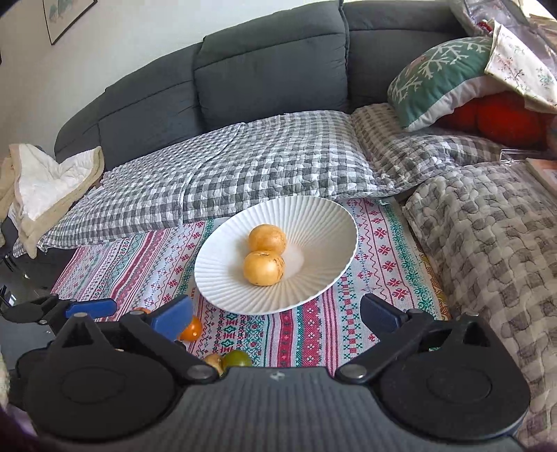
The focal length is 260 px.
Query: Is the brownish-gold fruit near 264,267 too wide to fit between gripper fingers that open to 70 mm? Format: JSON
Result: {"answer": false}
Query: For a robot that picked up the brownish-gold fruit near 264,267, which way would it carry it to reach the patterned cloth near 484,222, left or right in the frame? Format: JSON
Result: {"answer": "right"}
